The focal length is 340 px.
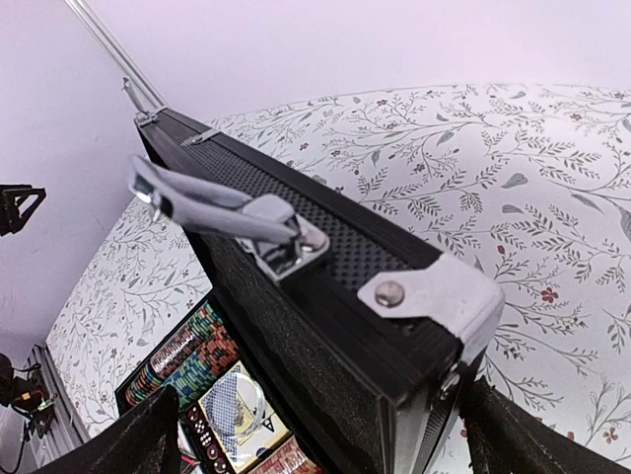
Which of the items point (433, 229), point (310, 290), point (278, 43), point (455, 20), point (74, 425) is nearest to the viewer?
point (310, 290)

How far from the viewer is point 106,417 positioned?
1.213 ft

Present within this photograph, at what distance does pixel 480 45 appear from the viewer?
14.88 inches

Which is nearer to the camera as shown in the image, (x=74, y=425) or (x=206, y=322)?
(x=206, y=322)

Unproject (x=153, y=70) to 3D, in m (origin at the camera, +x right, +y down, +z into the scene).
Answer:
(-0.427, -0.427, 0.735)

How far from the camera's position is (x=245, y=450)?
0.241 meters

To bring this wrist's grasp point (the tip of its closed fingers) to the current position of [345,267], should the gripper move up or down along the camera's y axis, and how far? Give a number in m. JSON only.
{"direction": "up", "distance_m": 0.045}

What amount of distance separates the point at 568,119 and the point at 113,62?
3.270 ft

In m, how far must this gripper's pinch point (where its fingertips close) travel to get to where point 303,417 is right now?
0.166

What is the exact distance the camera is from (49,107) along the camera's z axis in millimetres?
602

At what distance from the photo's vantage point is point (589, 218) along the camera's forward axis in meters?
0.244

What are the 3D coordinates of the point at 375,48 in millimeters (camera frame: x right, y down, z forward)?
(92, -291, 469)

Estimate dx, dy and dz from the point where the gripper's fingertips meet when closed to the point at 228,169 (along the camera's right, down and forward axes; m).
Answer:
(-0.034, -0.077, 0.027)

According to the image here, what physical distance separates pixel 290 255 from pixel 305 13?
0.525 metres

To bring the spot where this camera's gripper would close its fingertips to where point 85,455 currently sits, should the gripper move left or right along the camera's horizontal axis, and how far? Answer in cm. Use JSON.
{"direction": "left", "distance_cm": 5.3}

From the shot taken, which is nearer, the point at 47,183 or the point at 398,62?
the point at 398,62

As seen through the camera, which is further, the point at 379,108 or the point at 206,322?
the point at 379,108

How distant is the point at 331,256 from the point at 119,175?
2.978 ft

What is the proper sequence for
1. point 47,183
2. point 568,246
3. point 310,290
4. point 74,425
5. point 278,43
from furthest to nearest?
point 47,183 > point 278,43 > point 74,425 > point 568,246 > point 310,290

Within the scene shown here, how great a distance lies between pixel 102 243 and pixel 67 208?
13.6cm

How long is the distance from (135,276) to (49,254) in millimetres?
360

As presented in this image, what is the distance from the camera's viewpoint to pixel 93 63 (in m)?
0.666

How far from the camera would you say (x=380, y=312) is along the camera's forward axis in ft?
0.212

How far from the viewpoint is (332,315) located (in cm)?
6.7

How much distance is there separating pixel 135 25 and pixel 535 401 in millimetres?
952

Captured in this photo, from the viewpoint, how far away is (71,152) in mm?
673

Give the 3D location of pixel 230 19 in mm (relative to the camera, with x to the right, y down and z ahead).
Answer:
(-161, -398, 522)
